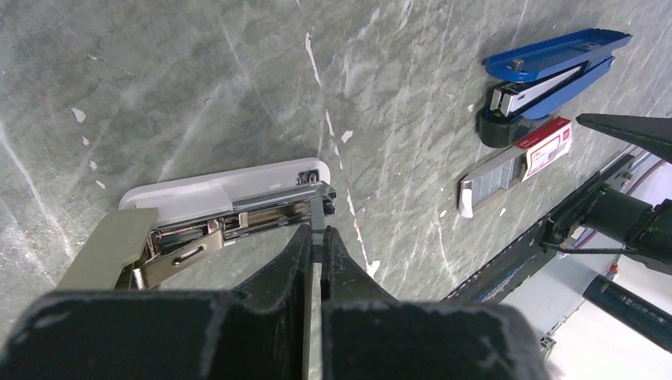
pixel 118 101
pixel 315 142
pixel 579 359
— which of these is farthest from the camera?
pixel 579 359

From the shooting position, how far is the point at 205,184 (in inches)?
6.30

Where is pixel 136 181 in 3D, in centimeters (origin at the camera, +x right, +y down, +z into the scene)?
(-8.8, -0.5, 15.1)

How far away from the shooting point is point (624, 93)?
1.330 ft

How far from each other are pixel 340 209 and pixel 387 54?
10.0 cm

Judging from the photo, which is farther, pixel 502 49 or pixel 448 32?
pixel 502 49

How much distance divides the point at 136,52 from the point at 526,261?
50.7cm

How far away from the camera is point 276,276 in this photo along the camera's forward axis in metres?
0.089

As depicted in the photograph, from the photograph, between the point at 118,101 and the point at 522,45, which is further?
the point at 522,45

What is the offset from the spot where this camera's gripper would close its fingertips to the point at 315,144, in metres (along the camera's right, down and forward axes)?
(-0.005, -0.045, 0.045)

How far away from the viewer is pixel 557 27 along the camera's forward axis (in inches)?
10.61

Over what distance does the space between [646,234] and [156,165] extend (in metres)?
0.543

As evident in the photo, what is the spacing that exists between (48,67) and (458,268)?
0.369 m

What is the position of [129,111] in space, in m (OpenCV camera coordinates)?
(-0.083, -0.033, 0.137)

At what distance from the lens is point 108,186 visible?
0.479 feet

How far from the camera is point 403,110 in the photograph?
0.220m

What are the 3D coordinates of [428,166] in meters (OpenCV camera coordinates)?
(0.071, -0.019, 0.260)

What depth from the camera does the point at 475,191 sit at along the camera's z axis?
0.987ft

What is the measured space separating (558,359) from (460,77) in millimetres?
2135

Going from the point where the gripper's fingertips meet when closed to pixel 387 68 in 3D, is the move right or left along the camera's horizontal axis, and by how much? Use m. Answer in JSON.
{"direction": "right", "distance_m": 0.036}

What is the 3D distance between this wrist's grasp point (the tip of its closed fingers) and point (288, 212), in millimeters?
29

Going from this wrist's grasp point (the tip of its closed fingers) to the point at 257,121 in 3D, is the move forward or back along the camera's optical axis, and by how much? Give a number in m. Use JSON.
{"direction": "forward", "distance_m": 0.020}

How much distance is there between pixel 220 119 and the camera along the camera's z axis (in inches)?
6.25

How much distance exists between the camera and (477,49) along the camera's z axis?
0.756ft

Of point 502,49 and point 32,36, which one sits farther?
point 502,49

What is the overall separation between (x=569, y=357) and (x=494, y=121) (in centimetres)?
206.8

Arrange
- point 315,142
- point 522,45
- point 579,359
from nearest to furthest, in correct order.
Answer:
point 315,142, point 522,45, point 579,359
